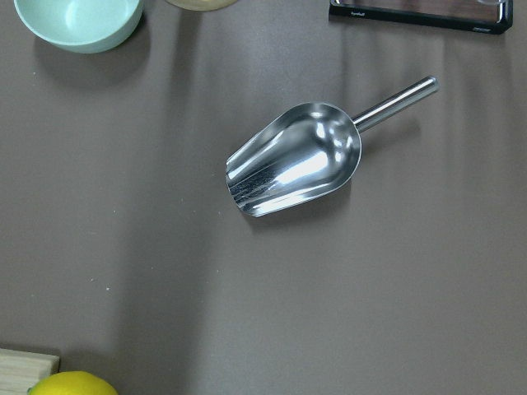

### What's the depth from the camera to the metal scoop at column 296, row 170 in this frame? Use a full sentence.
The metal scoop at column 296, row 170 has a depth from the camera of 40.1cm.

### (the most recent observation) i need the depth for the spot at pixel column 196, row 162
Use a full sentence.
Seen from the camera, the spot at pixel column 196, row 162 lies at a depth of 42.5cm.

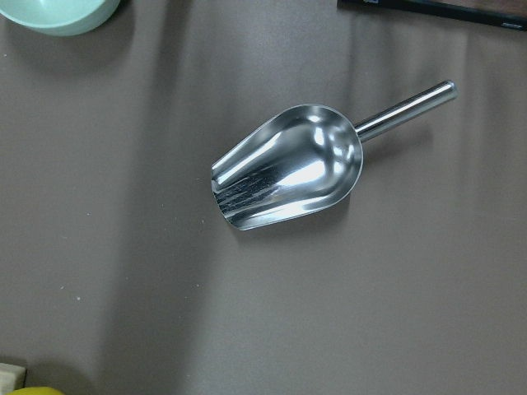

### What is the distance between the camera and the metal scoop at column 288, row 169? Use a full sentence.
The metal scoop at column 288, row 169 appears at a camera distance of 35.9cm.

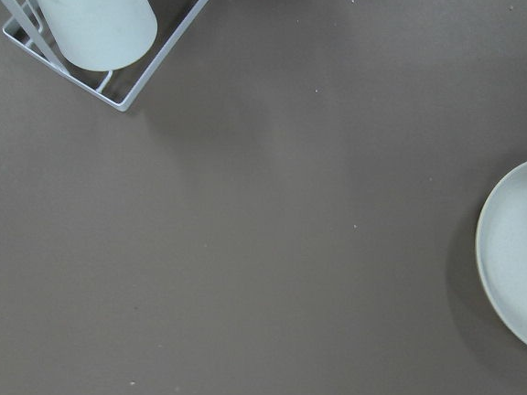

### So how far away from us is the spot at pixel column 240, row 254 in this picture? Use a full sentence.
As far as I can tell, the spot at pixel column 240, row 254 is 40.2cm from the camera.

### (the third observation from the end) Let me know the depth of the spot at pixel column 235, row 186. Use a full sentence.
The range from the camera to the spot at pixel column 235, row 186 is 41.0cm.

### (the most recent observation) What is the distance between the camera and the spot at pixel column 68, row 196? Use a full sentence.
The distance from the camera to the spot at pixel column 68, row 196 is 40.9cm.

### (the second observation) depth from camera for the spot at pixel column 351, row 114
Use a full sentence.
The spot at pixel column 351, row 114 has a depth from the camera of 38.9cm.

